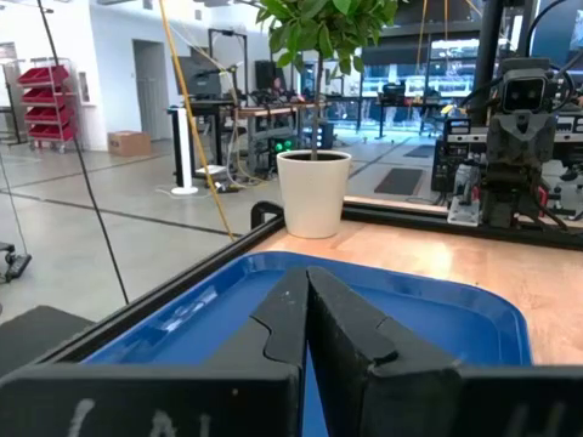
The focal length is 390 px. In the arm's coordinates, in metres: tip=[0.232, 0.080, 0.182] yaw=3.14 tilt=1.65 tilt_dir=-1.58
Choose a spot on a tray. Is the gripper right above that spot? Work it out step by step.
Tray: at (459, 316)
Going straight down, the gripper lands: below the picture
Error right in the picture ≈ 0.202 m
Error up in the picture ≈ 0.299 m
Picture right, in the arm's axes = (cos(yaw), sin(yaw)) = (cos(3.14), sin(3.14)) = (-1.000, 0.002)
Picture up, in the arm's axes = (-sin(yaw), cos(yaw)) = (-0.002, -1.000)
Move = error right × picture right + error up × picture up = 0.202 × (-1.000, 0.002) + 0.299 × (-0.002, -1.000) = (-0.203, -0.299) m
Goal = tip + move = (0.232, 0.080) + (-0.203, -0.299) = (0.029, -0.219) m
Length of the move = √((-0.203)² + (-0.299)²) = 0.361 m
Lined up (within 0.02 m)? 0.361 ≥ 0.02, so no
